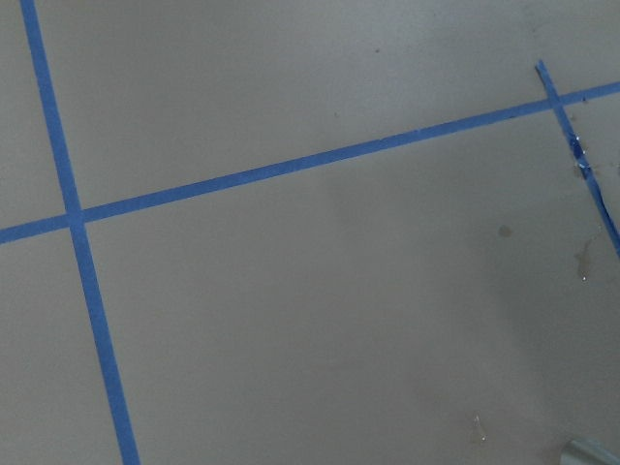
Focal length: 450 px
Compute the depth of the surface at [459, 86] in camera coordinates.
Roughly 384 mm.
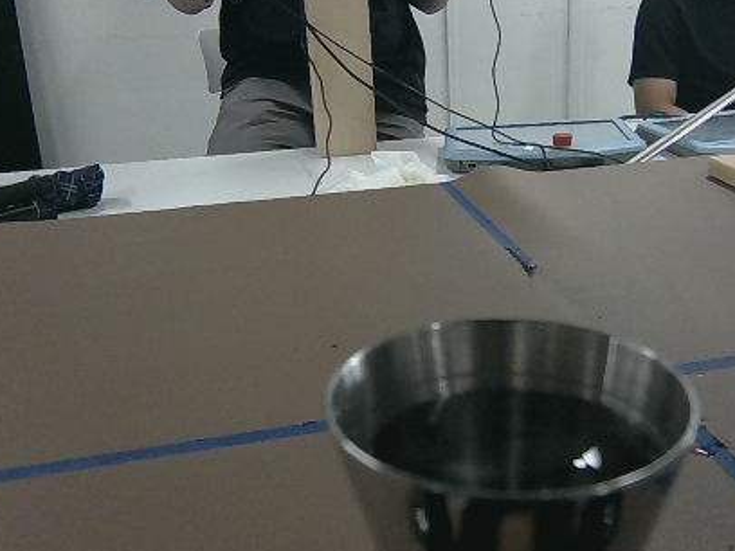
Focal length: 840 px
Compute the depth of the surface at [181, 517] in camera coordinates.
Roughly 341 mm.
